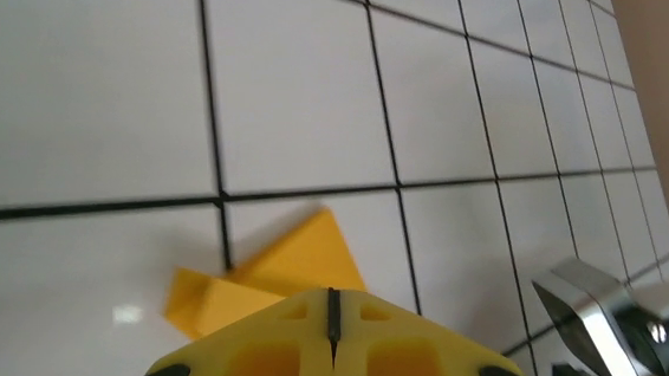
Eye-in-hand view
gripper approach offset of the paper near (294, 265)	7 centimeters.
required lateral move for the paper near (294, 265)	Left.
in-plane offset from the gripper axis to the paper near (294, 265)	Left 1 centimeter and down 5 centimeters.
